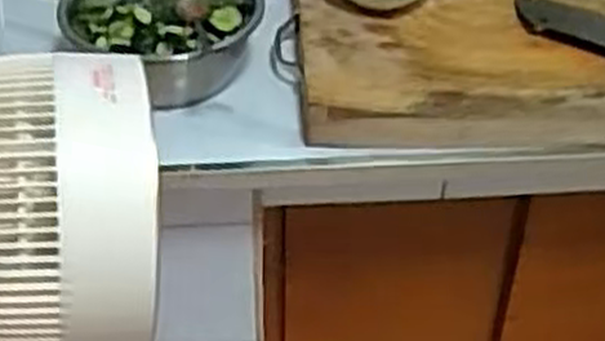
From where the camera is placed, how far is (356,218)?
3.619 feet

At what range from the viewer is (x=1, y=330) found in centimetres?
69.6

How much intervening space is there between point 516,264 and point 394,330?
0.639 feet

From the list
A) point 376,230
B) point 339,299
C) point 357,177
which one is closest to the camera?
point 357,177

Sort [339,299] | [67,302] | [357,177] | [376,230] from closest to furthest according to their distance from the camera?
[67,302] → [357,177] → [376,230] → [339,299]

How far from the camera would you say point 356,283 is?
3.974ft

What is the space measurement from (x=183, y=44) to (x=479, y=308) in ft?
1.730

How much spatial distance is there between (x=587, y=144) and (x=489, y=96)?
0.349 ft

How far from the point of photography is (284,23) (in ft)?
3.425

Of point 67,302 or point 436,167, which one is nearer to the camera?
point 67,302

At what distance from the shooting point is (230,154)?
0.939m

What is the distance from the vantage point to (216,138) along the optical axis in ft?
3.157

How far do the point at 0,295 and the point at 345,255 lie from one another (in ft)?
1.813

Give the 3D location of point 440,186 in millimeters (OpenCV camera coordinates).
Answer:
(139, 16, 993)

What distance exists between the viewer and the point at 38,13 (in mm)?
1156

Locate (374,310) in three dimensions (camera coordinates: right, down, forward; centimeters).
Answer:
(9.1, 17.7, 124.9)

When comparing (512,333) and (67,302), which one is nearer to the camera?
(67,302)

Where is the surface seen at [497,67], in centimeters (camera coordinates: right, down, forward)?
(19.9, -10.5, 100.3)

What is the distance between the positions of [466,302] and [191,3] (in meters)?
0.506

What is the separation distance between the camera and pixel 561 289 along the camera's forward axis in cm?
120.9

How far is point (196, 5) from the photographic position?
1.041 metres

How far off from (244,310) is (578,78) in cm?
44.4

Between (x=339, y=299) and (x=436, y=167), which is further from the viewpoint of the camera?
(x=339, y=299)
